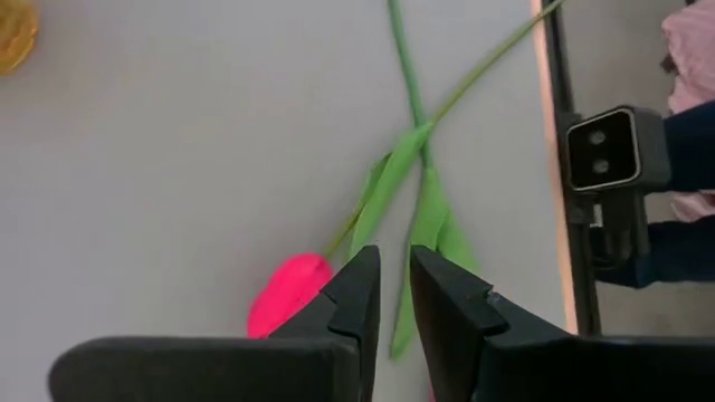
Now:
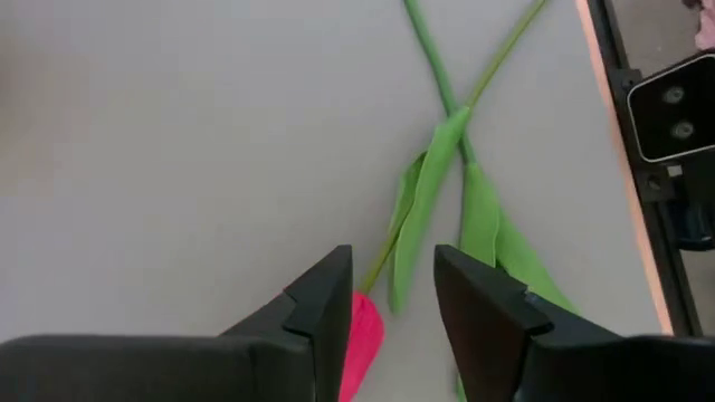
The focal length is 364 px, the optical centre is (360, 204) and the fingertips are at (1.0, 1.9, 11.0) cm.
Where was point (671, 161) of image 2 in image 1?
[592, 191]
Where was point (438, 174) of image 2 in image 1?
[399, 173]
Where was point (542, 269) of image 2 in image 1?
[472, 257]
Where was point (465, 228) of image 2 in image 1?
[417, 218]
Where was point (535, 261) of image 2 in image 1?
[468, 251]
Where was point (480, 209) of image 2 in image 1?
[432, 205]
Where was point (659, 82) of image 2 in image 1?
[589, 126]
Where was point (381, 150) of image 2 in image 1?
[355, 146]
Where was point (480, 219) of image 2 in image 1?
[431, 213]
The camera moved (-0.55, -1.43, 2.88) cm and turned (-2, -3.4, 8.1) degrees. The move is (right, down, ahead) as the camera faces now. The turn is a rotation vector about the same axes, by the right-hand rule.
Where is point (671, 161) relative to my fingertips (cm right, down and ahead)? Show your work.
In image 1: (592, 191)
Lens distortion: small
Without the rotation = (592, 191) rotated by (2, 3.4, -8.1) degrees = (619, 142)
Disparity in x = 619 − 671 = -52 px
Pixels from centre = 619 − 360 = 259 px
Depth = (focal length × move right − pixels from centre × move ahead) ÷ disparity = (364 × (-0.55) − 259 × 2.88) ÷ (-52) = (-200.2 − 745.92) ÷ (-52) = -946.12 ÷ (-52) = 18.2 cm
Right of the camera ≈ 15.8 cm
Down from the camera ≈ -2.2 cm
From the fingertips = (right, down, depth) − fingertips = (15.8, -2.2, 18.2) − (1.0, 1.9, 11.0) = (14.8, -4.1, 7.2) cm
If I closed now, would that point be between the fingertips? no
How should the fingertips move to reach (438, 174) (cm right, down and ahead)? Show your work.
In image 1: (399, 173)
Lens distortion: small
Without the rotation = (399, 173) rotated by (2, 3.4, -8.1) degrees = (415, 153)
Disparity in x = 415 − 438 = -23 px
Pixels from centre = 415 − 360 = 55 px
Depth = (focal length × move right − pixels from centre × move ahead) ÷ disparity = (364 × (-0.55) − 55 × 2.88) ÷ (-23) = (-200.2 − 158.4) ÷ (-23) = -358.6 ÷ (-23) = 15.6 cm
Right of the camera = (x − centre x) × depth ÷ focal length = (438 − 360) × 15.6 ÷ 364 = 3.3 cm
Down from the camera = (y − centre y) × depth ÷ focal length = (174 − 204) × 15.6 ÷ 364 = -1.3 cm
From the fingertips = (right, down, depth) − fingertips = (3.3, -1.3, 15.6) − (1.0, 1.9, 11.0) = (2.3, -3.2, 4.6) cm
If I closed now, would that point be between the fingertips? no
